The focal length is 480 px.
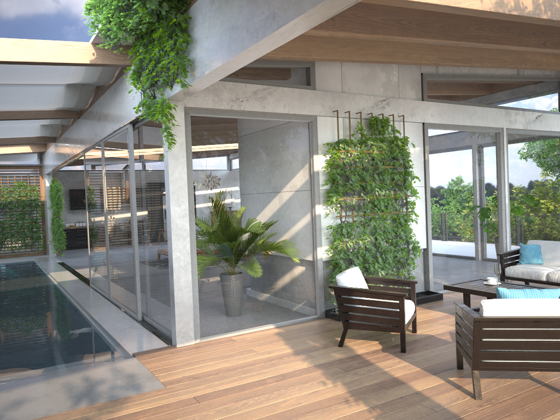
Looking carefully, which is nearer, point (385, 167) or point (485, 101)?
point (385, 167)

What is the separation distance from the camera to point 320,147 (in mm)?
6378

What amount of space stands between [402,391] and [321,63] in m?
4.24

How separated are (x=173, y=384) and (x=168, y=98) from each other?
2.90 m

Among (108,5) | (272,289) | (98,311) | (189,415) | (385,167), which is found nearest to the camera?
(189,415)

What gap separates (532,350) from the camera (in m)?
3.67

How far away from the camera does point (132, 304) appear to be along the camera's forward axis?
22.9 ft

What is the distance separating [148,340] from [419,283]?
409 centimetres

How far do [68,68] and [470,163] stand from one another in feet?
20.7

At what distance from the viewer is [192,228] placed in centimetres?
544

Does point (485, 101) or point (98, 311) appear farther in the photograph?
point (485, 101)

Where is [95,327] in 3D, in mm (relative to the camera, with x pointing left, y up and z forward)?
(2538, -1625, 6688)

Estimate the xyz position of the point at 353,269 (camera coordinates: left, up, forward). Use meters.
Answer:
(-0.82, -0.67, 5.48)

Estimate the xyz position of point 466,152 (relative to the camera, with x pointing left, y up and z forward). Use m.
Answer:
(-3.04, 0.93, 7.92)

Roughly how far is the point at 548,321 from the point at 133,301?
529 cm

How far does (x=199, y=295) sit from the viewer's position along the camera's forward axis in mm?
5528

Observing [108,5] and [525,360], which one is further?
[108,5]

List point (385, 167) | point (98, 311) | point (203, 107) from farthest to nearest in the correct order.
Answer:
1. point (98, 311)
2. point (385, 167)
3. point (203, 107)

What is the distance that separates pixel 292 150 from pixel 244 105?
2.84 feet

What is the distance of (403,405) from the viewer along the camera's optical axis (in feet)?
11.9

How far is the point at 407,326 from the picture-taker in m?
4.98

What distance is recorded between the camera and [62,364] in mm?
5184

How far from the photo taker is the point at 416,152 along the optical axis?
24.0ft
